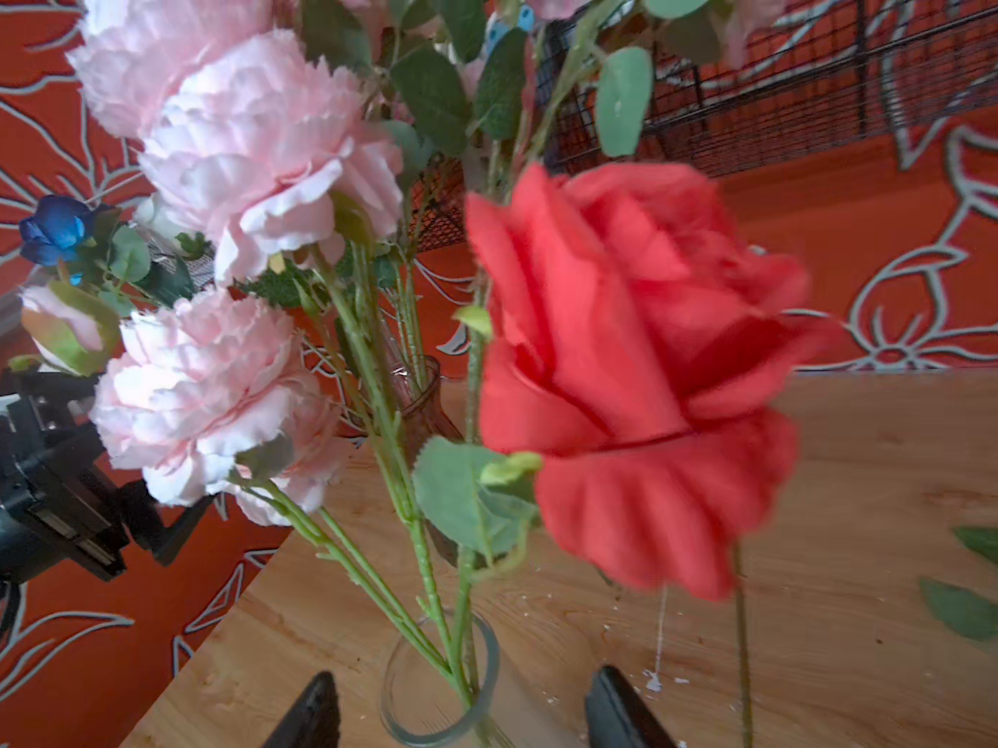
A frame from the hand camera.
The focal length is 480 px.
Question: If someone crossed the pink flower @ x=260, y=141 over to the gripper's opposite side, would it move left or right as seen by the camera?
Answer: right

Question: If a zoomed-in crop is centered on the red rose @ x=643, y=351 and I want it on the pink flower @ x=260, y=141 instead, which way do I slide the crop, right or left?
Answer: left

